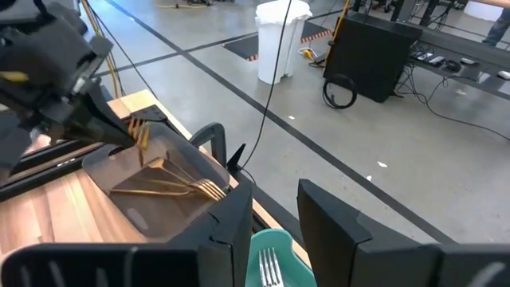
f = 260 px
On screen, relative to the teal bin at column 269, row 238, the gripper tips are higher.
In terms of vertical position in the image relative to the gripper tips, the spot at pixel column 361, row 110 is further up.
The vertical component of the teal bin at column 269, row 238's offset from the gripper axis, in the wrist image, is 165 millimeters down.
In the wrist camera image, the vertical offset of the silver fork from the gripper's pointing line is 207 millimeters down.
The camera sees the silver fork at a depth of 328 millimeters.
